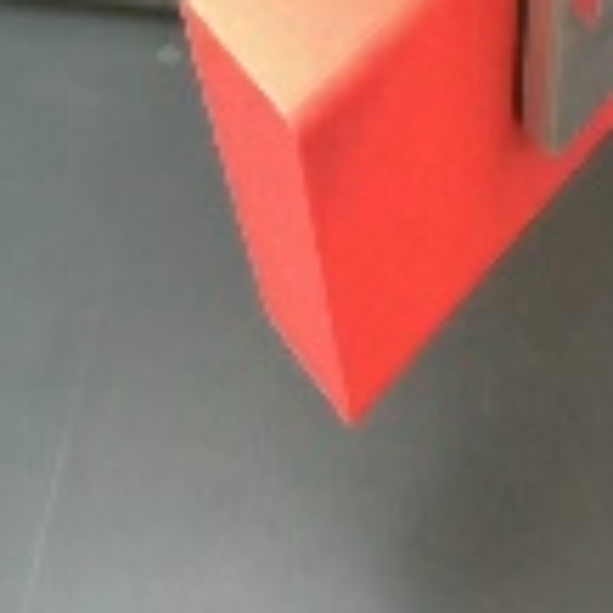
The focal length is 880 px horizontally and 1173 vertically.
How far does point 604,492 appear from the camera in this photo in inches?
9.38

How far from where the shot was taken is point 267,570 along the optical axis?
24.1 centimetres

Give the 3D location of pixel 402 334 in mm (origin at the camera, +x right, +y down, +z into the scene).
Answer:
(17, 4, 151)

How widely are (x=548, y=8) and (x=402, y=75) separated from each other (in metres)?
0.022

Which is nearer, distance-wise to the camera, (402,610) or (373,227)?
(373,227)

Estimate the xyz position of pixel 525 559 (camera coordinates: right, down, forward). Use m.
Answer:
(0.059, 0.051, 0.234)

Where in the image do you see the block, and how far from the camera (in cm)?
(373, 98), 11.3 cm

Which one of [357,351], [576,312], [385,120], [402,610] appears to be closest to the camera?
[385,120]

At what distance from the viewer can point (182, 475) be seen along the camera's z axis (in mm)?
254

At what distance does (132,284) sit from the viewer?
0.281 meters

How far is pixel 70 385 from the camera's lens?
0.884ft

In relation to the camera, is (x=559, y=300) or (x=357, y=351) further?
(x=559, y=300)

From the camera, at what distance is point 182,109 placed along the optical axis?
30.6 cm

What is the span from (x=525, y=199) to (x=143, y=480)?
13.9cm

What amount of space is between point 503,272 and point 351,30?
0.556 ft

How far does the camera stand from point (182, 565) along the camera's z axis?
0.245m

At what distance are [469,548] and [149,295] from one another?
113mm

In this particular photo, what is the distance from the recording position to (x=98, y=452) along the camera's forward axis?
26.0cm
